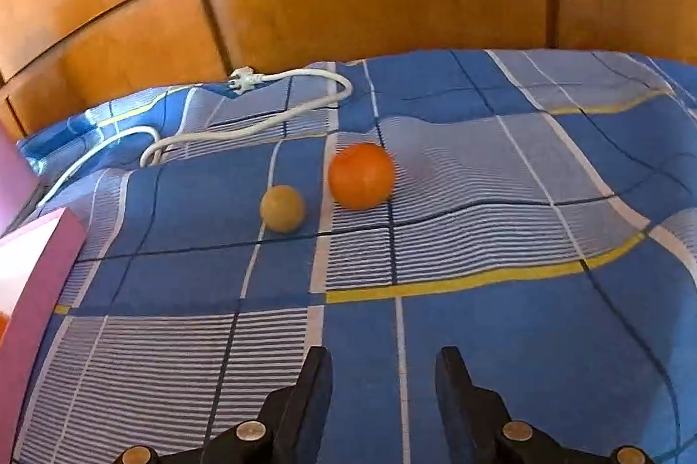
the yellowish fruit grip opening: 27 mm
foreground pick, the blue checked cloth vs the yellowish fruit: the blue checked cloth
